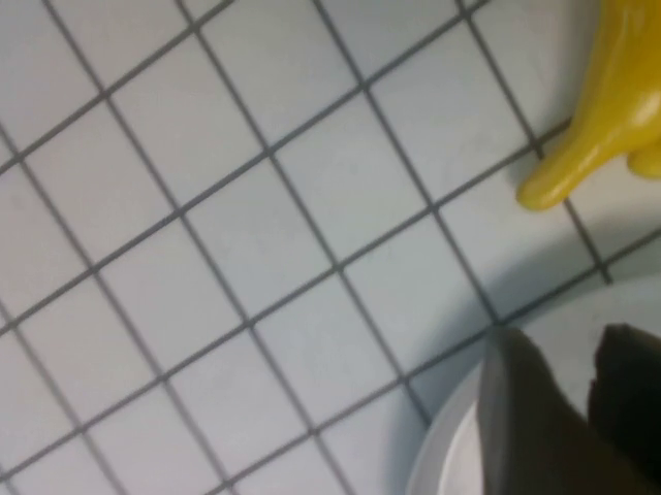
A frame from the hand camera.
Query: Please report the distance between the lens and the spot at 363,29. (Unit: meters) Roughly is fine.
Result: 0.23 m
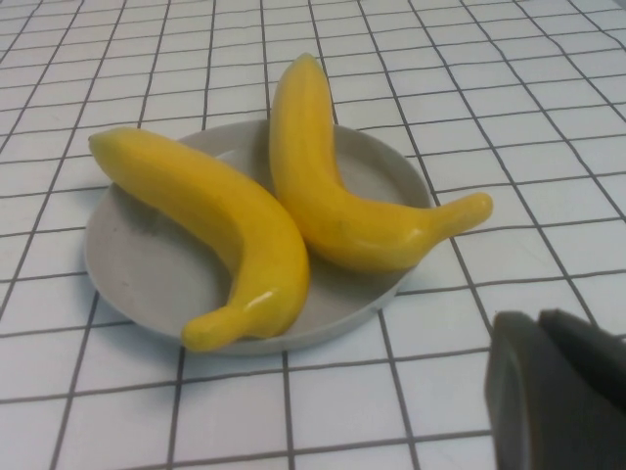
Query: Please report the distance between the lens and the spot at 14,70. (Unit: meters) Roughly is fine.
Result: 0.53 m
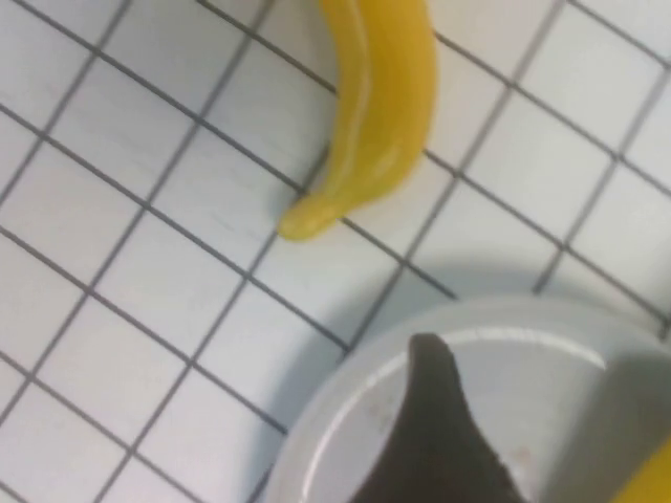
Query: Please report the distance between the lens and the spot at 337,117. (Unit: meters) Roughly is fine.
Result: 0.24 m
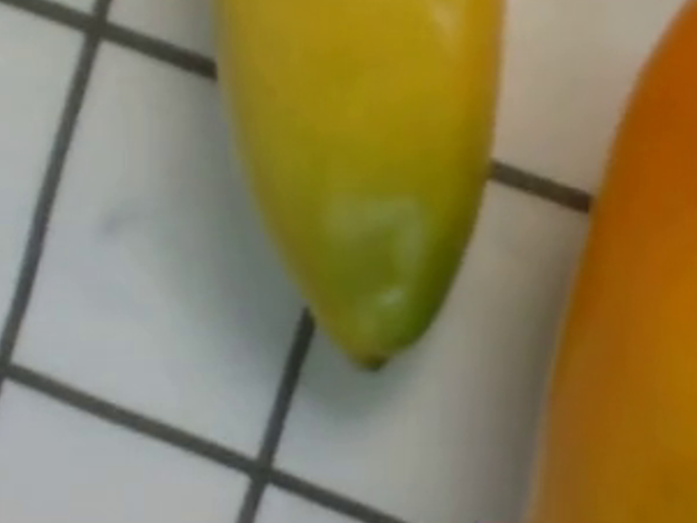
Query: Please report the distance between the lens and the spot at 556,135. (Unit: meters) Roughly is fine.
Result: 0.17 m
